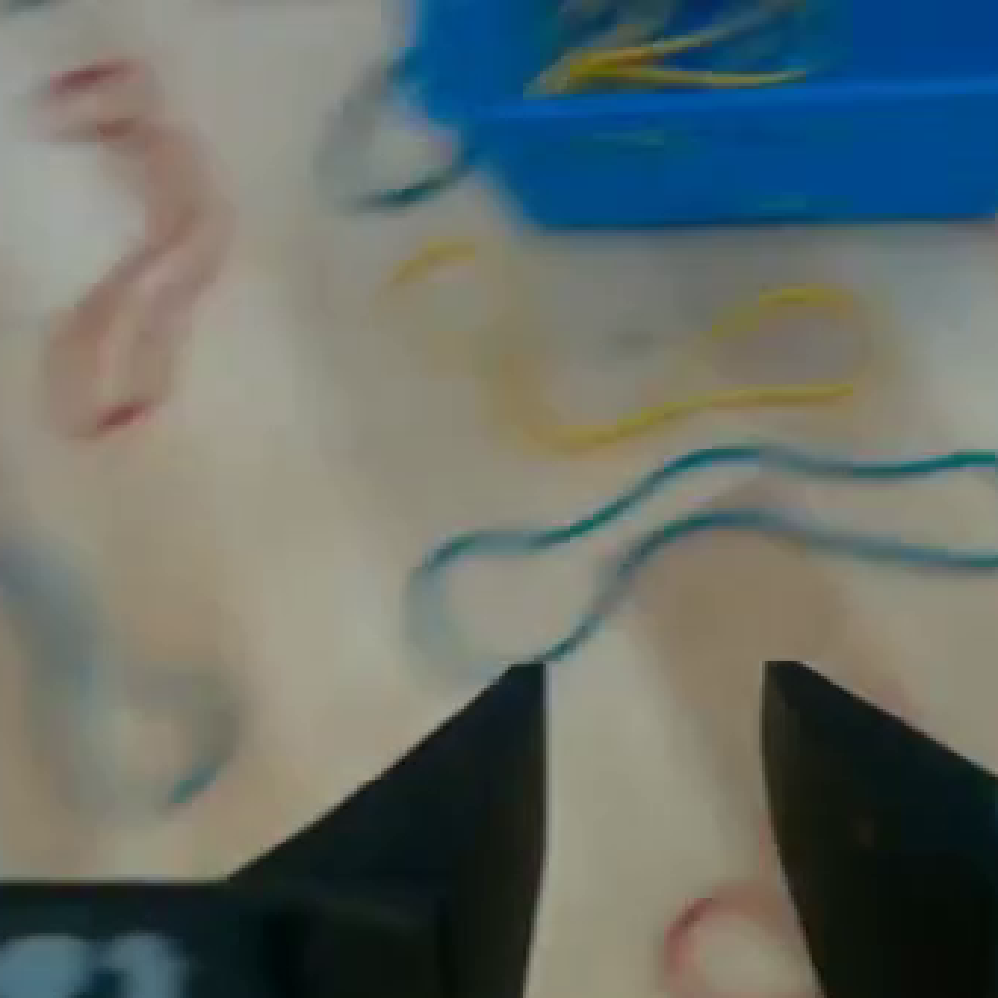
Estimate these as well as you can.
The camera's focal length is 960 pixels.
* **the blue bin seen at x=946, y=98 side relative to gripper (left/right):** Right.
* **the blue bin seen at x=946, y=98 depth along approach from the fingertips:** 11.4 centimetres.
